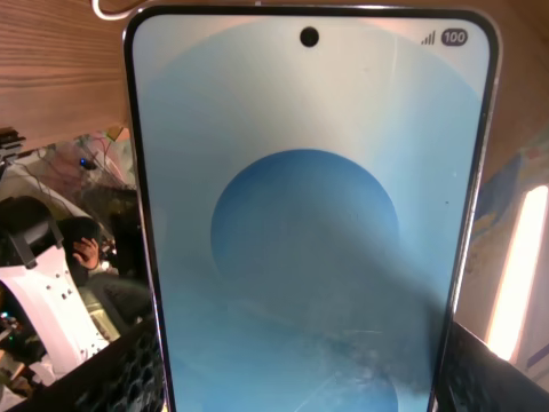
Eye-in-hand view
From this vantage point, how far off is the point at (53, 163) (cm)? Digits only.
242.3
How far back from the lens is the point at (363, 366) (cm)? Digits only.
8.9
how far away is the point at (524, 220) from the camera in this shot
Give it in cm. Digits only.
188.6
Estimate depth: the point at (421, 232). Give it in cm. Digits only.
7.8
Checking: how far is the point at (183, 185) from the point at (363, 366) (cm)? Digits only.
6.0
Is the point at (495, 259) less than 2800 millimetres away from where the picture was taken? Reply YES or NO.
YES
